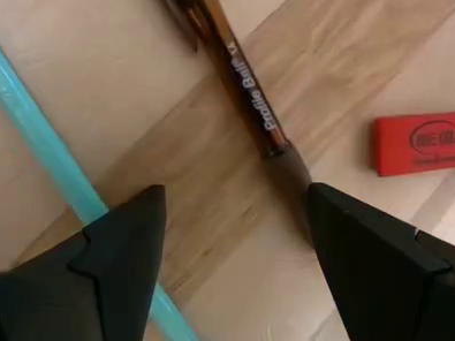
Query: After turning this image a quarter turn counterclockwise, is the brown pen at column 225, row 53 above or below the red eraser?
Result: below
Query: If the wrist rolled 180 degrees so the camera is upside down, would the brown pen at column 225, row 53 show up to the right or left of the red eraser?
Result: right
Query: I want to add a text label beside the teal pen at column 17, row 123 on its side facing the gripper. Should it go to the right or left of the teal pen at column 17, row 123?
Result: right
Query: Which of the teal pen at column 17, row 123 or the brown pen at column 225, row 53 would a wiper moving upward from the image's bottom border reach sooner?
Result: the teal pen
